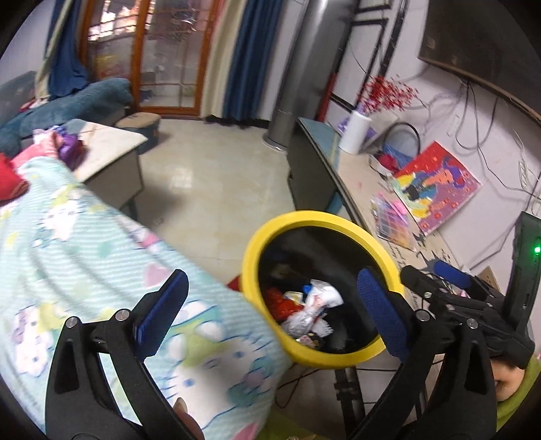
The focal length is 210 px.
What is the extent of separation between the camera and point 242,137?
174.4cm

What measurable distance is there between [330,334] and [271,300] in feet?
0.548

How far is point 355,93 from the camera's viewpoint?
1198mm

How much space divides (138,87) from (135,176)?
1744 mm

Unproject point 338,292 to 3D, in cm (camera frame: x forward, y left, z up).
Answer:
(42.9, -15.5, -17.4)

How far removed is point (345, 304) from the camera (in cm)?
41.5

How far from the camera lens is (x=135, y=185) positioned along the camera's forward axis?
73.9cm

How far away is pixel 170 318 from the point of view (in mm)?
81

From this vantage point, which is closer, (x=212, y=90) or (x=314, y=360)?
(x=314, y=360)

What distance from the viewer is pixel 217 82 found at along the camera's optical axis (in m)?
1.526

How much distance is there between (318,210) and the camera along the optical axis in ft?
2.735

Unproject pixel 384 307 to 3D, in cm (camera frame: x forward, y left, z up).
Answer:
(7.7, -5.1, -4.1)

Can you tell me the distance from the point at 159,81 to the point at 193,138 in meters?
0.984

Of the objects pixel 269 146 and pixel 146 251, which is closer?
pixel 146 251

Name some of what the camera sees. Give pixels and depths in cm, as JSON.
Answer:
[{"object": "yellow-rimmed bin", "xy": [317, 359], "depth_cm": 19.2}]

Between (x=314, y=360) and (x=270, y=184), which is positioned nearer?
(x=314, y=360)

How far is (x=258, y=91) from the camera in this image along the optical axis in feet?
5.443

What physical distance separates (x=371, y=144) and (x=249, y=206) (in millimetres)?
743
